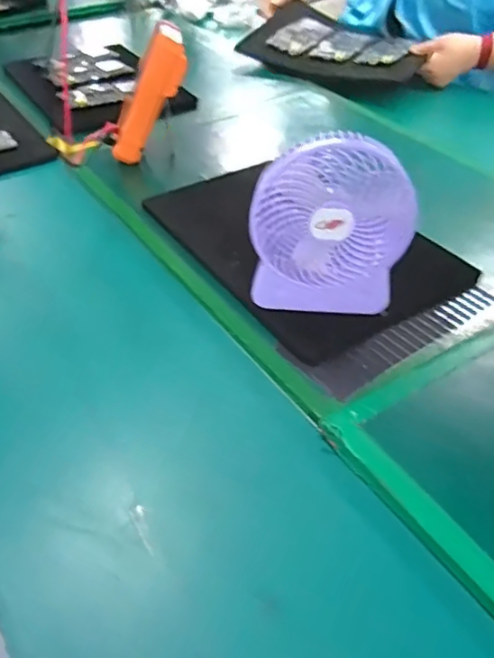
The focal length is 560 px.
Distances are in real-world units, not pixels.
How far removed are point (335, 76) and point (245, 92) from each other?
6.83 inches

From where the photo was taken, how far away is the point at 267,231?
523 mm

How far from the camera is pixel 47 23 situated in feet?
4.561

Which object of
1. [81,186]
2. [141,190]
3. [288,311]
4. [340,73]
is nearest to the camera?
[288,311]

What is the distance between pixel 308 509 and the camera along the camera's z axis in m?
0.481

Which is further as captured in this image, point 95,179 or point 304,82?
point 304,82

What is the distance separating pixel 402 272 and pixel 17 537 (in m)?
0.458

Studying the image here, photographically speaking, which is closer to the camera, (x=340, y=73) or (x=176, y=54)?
(x=176, y=54)

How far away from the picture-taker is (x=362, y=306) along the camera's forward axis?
56.1 centimetres

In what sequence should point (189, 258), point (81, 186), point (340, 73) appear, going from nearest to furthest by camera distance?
1. point (189, 258)
2. point (81, 186)
3. point (340, 73)

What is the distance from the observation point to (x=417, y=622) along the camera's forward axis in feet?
1.324

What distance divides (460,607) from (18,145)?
84.9cm

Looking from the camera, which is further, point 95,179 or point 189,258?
point 95,179

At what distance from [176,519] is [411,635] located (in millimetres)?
210

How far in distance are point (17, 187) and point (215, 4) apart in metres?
0.848

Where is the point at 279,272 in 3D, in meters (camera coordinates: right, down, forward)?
(0.031, -0.054, 0.547)

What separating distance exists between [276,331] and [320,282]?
0.209 ft

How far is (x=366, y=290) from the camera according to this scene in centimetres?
55.1

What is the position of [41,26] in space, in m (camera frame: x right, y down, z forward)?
(-0.503, -0.736, 1.378)

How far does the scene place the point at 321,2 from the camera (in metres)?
1.323

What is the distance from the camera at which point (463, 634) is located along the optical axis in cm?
38.8

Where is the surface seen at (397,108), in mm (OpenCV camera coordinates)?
(293, -430, 1152)

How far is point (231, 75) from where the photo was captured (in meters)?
1.115
